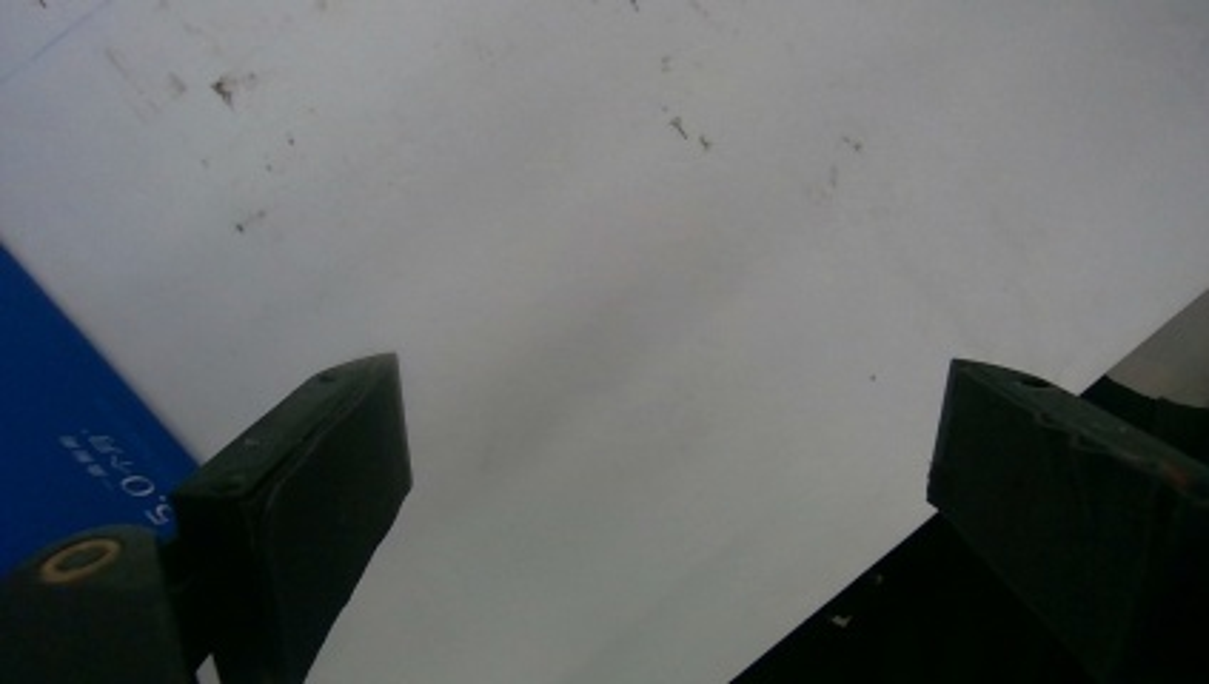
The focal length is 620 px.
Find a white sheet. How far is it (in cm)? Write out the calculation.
Pixel: (642, 257)
Endpoints: (95, 341), (1139, 341)
Size in pixels = 1139 - 95 = 1044 px
True size ≈ 35.2 cm
Depth = focal length · true size / size in pixels = 620 · 35.2 / 1044 = 20.9 cm
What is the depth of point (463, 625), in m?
0.204
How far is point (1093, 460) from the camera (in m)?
0.066
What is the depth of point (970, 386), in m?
0.085
